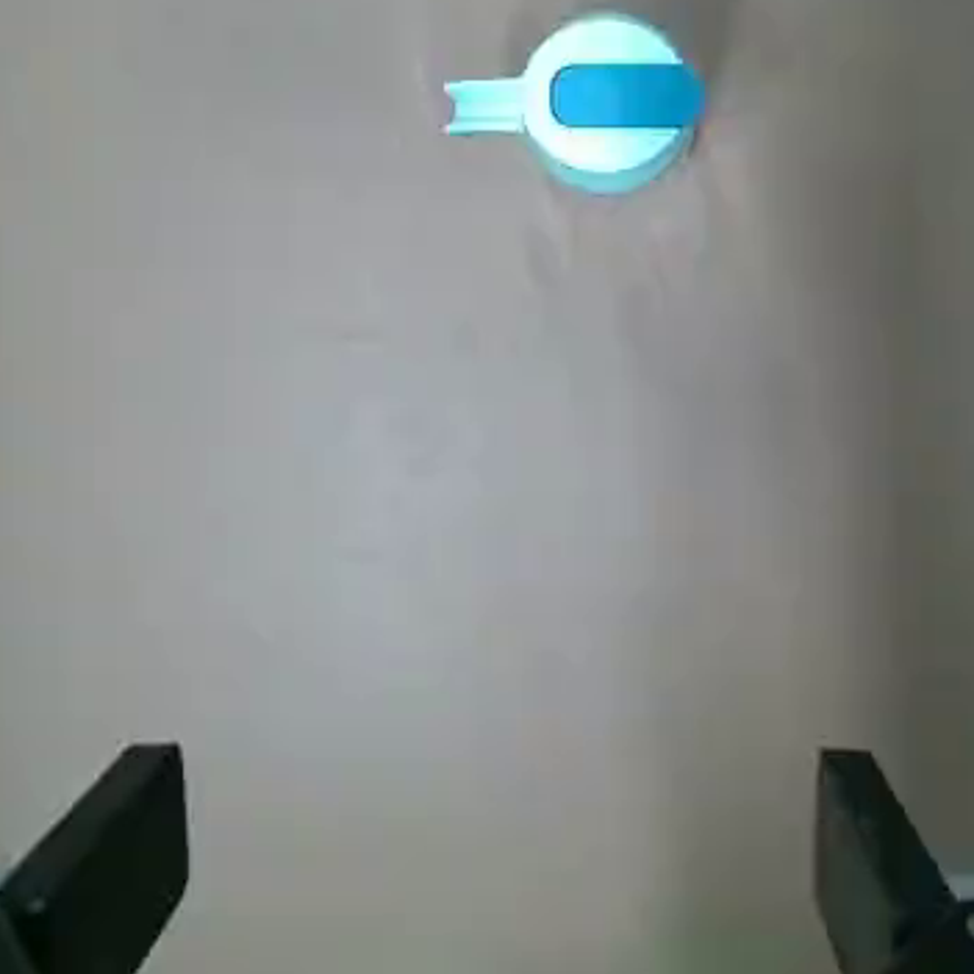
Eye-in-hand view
Q: What lateral offset do the fingertips have to make up to be aligned with the light blue cap at (606, 98)?
A: 1.9 cm to the right.
Q: What's the remaining forward stroke to the light blue cap at (606, 98)?
[1] 14.3 cm [2] 8.4 cm [3] 24.5 cm
A: 3
Q: From the hand camera, give the light blue cap at (606, 98)'s vertical offset from the gripper centerline.
[1] 13.4 cm down [2] 13.4 cm up
A: 2
